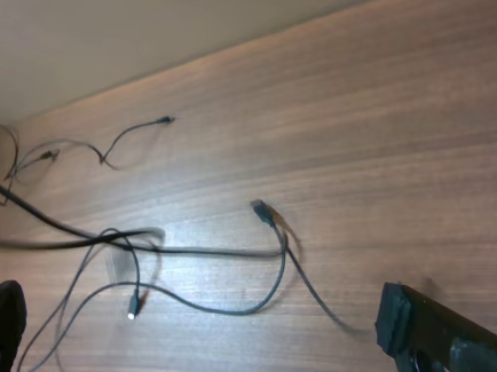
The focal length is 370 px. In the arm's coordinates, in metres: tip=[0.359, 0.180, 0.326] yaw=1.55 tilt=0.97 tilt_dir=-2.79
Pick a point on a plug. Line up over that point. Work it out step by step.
Plug: at (134, 307)
Spot straight below the gripper: (370, 330)
Gap right in the image ~ -0.296 m
Gap up in the image ~ 0.032 m
Image right, in the arm's axes = (cos(yaw), sin(yaw)) = (cos(1.55), sin(1.55)) = (0.021, 1.000)
Image up, in the arm's axes = (-sin(yaw), cos(yaw)) = (-1.000, 0.021)
Move = gap right * image right + gap up * image up = -0.296 * (0.021, 1.000) + 0.032 * (-1.000, 0.021) = (-0.038, -0.295) m
Goal = tip + move = (0.359, 0.180) + (-0.038, -0.295) = (0.321, -0.115) m
Distance to move = sqrt((-0.038)**2 + (-0.295)**2) = 0.297 m
Lined up before the move (within 0.02 m)? 0.297 >= 0.02, so no
